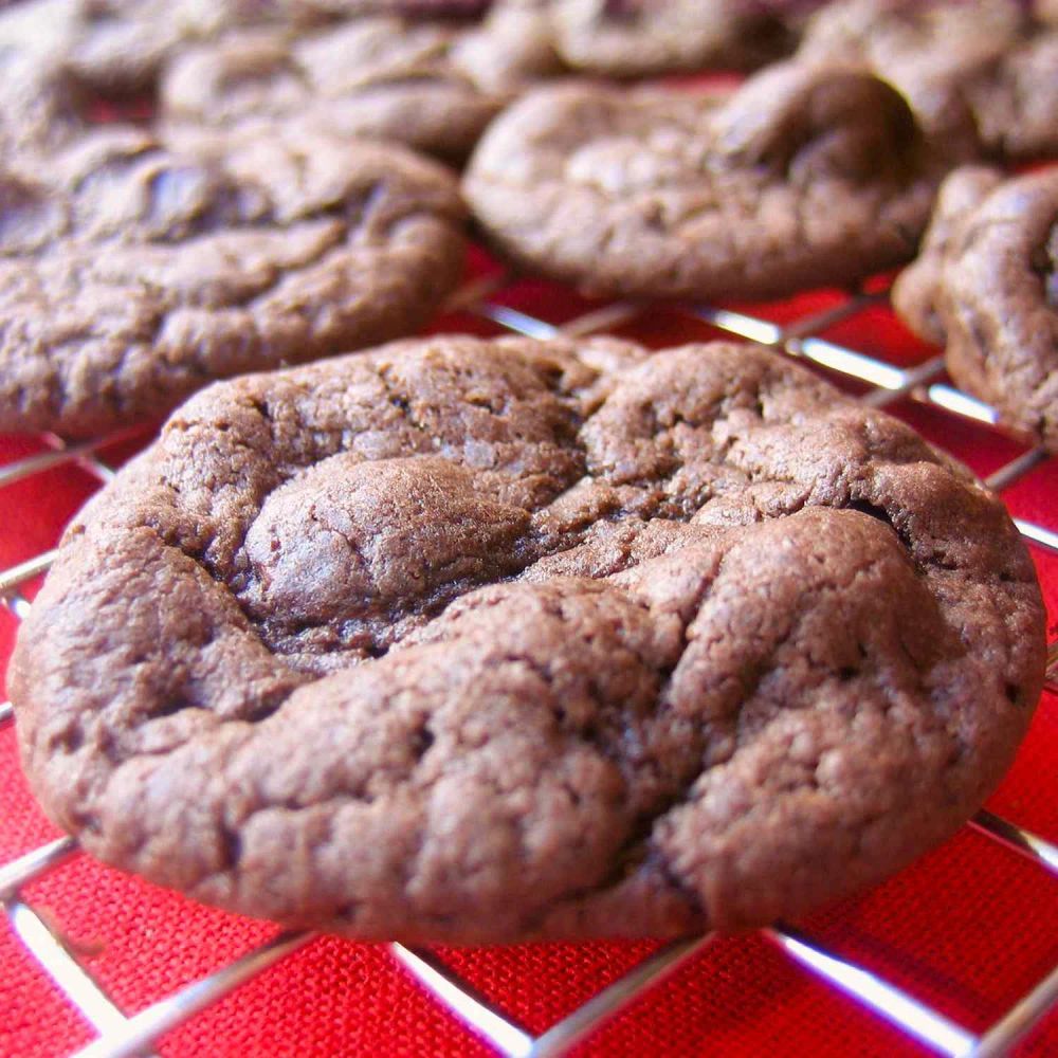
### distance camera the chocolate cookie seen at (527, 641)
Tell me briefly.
The chocolate cookie seen at (527, 641) sits about 4.7 inches away.

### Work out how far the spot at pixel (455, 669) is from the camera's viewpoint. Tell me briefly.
Around 4.6 inches.

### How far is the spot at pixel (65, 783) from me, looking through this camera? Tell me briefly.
Somewhere near 4.7 inches.

